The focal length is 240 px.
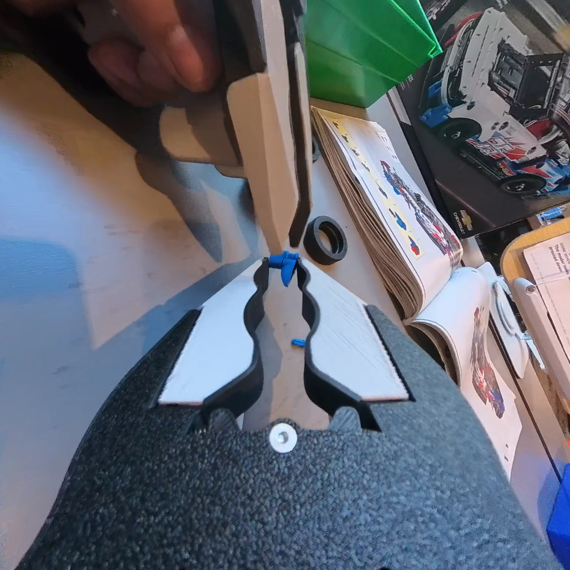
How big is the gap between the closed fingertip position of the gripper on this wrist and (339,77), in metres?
0.254

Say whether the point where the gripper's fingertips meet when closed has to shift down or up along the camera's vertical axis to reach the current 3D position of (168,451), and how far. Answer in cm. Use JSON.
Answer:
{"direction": "down", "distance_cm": 4.8}

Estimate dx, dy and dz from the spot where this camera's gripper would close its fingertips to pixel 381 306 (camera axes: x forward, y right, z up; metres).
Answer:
(0.096, 0.100, -0.037)

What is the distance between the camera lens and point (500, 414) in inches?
13.80

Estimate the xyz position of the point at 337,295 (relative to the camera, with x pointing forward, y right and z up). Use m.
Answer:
(0.103, 0.022, -0.005)

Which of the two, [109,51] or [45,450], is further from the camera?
[109,51]

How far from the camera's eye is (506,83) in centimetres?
39.9

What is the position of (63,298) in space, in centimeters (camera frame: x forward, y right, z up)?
(10.4, -9.6, -0.6)

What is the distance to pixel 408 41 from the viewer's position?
0.257 m

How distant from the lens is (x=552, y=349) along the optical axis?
37.1 centimetres

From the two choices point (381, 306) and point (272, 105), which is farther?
point (381, 306)

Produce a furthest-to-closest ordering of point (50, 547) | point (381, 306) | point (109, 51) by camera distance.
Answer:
point (381, 306)
point (109, 51)
point (50, 547)

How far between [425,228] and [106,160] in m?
0.319

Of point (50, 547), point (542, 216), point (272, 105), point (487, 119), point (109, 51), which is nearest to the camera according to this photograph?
point (50, 547)

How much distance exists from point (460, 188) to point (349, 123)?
31.4cm

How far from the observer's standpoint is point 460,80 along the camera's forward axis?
1.440ft

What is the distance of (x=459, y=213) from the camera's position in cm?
47.6

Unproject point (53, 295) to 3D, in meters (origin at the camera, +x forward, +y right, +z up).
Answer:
(0.102, -0.099, -0.005)

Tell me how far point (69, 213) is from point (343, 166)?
0.775ft

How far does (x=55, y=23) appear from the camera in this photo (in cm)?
12.7

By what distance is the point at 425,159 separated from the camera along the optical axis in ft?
1.642

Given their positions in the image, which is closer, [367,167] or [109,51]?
[109,51]

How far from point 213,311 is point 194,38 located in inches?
3.88

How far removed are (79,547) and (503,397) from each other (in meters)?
0.518

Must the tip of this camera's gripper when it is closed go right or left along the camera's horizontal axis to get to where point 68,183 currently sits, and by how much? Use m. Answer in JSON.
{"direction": "left", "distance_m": 0.105}

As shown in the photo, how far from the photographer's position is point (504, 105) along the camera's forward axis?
15.95 inches

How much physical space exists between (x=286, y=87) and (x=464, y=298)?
0.314 metres
